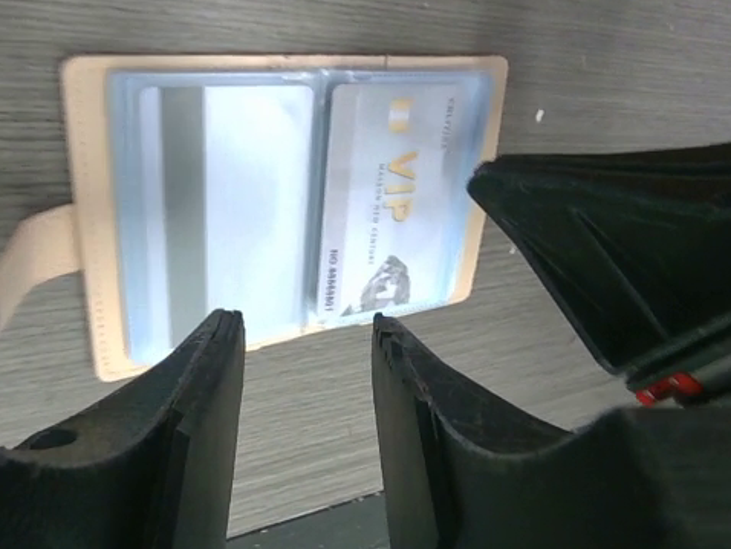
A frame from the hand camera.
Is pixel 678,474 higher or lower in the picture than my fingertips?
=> Lower
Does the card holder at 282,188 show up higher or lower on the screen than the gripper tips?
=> Higher
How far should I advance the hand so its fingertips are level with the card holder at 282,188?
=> Roughly 0.061 metres
